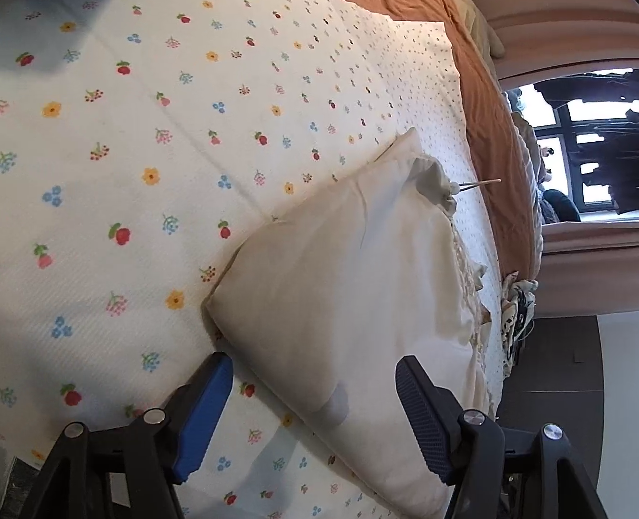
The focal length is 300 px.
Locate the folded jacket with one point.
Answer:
[352,293]

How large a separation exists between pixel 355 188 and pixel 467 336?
0.256m

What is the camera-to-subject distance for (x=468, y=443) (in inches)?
2.46

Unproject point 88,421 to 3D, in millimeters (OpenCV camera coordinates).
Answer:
(-70, 48, 59)

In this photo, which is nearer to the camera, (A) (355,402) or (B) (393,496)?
(A) (355,402)

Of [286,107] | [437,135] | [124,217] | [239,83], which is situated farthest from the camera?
[437,135]

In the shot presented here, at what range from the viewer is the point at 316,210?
0.457 ft

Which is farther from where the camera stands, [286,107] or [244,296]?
[286,107]

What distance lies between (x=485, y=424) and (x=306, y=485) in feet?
0.363

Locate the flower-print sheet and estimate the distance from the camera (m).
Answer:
[97,173], 0.071 m

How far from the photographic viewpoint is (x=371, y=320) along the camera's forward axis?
0.553 feet

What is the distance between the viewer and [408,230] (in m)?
0.224

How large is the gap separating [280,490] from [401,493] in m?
0.128

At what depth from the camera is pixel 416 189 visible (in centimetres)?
24.9

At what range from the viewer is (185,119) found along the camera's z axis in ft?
0.326

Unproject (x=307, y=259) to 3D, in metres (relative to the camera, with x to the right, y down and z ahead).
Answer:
(-0.005, 0.000, 0.124)

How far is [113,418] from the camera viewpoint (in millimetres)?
65

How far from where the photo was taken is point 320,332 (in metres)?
0.118

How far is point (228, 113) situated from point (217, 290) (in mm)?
80
